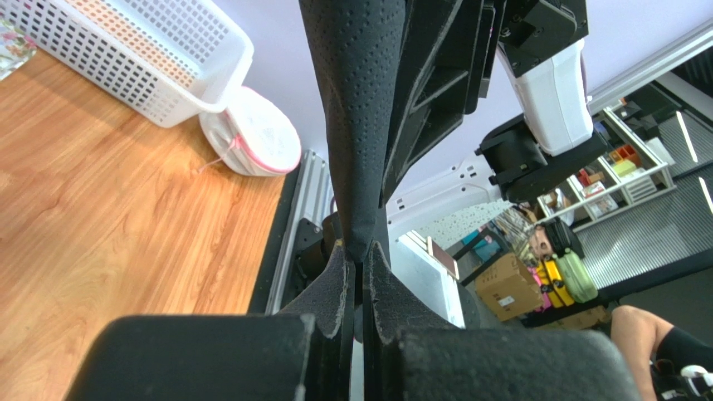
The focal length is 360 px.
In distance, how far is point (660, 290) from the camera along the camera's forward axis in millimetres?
3497

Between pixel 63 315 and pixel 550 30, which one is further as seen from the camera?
pixel 63 315

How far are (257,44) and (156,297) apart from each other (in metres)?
0.485

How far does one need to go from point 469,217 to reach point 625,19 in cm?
223.7

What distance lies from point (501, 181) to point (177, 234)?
1.374 feet

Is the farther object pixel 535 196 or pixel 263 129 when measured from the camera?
pixel 263 129

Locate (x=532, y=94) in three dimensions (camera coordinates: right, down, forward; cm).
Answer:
(15.5, -9.9, 32.5)

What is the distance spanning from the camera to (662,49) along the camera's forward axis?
2.209 feet

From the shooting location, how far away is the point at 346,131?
0.294ft

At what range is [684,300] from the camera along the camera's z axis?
333.4 cm

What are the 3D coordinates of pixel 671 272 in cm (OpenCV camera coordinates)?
(303.8, 67.3, 350.4)

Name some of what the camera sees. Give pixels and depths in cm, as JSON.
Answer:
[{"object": "rolled black paper napkin", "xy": [355, 126], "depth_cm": 8.8}]

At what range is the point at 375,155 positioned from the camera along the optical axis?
97 mm

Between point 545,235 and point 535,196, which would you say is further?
point 545,235

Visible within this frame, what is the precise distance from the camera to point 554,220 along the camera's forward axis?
4157 mm

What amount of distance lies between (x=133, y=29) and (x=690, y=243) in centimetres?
480.6

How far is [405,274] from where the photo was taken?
87.0 cm

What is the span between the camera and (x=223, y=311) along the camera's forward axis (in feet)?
1.523
